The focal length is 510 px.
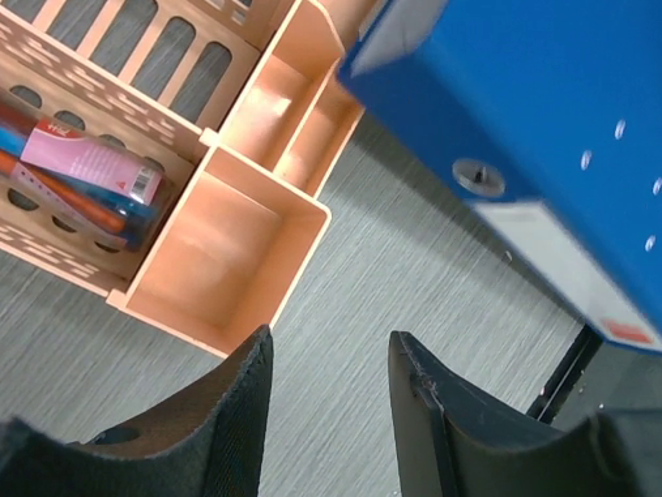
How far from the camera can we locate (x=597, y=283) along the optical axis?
0.30m

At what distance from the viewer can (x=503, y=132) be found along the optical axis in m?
0.23

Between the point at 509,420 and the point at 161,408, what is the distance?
0.193ft

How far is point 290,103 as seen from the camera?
0.32 m

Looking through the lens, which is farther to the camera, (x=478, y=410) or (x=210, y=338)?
(x=210, y=338)

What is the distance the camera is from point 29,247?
0.24 m

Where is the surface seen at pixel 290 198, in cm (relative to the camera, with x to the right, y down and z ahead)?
(-2.0, -2.4, 25.8)

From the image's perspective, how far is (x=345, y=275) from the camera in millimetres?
341

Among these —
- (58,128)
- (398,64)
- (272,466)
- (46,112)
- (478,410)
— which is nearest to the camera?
(478,410)

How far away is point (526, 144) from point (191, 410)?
20.7 centimetres

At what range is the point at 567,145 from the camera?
254mm

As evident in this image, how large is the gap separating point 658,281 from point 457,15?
0.664 ft

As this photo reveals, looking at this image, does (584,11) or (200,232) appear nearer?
(584,11)

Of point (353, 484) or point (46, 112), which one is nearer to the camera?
point (46, 112)

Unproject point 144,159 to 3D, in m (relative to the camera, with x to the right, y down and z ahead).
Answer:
(-0.097, -0.046, 0.270)

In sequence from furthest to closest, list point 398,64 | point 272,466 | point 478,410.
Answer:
point 272,466
point 398,64
point 478,410

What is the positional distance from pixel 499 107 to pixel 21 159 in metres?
0.22

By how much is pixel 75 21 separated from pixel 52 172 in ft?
0.31

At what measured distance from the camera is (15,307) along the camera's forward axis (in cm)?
28.2

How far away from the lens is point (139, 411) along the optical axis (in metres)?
0.30

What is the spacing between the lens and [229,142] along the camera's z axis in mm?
312

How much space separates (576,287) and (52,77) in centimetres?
32.4

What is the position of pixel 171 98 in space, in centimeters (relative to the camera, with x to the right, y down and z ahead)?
(-9.1, -8.6, 30.1)
